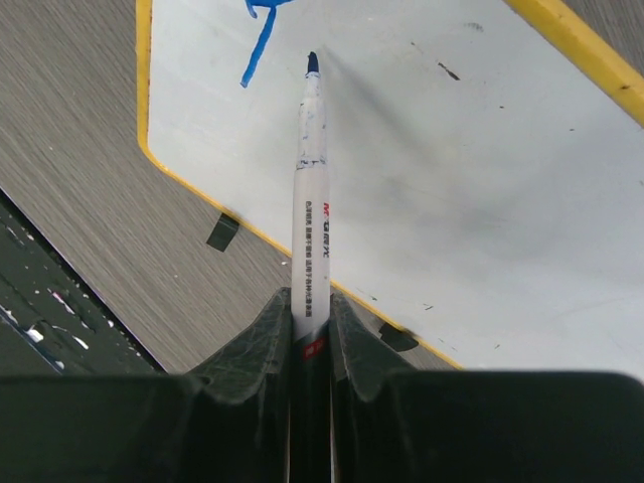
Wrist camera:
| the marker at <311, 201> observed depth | 11.7cm |
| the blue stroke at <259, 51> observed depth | 14.5cm |
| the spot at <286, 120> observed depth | 16.8cm |
